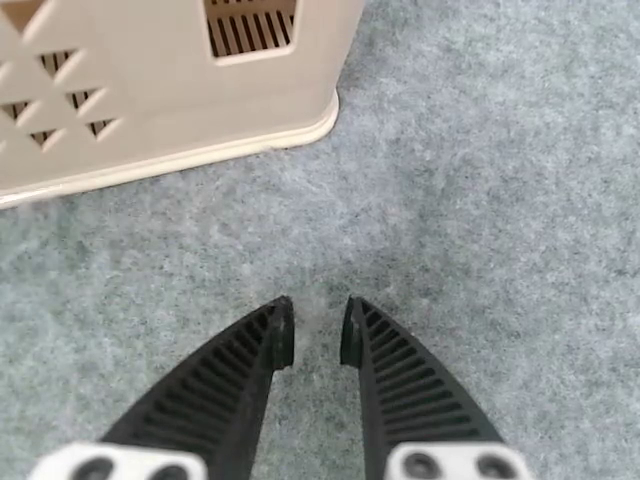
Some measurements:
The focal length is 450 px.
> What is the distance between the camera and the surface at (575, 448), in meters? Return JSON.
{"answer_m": 0.160}
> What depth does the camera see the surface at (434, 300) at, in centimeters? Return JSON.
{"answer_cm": 16.6}
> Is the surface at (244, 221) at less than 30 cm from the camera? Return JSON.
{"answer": true}
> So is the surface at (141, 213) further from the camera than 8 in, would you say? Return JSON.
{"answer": false}
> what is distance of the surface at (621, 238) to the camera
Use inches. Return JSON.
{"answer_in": 7.3}
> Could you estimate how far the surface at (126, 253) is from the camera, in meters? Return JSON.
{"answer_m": 0.154}
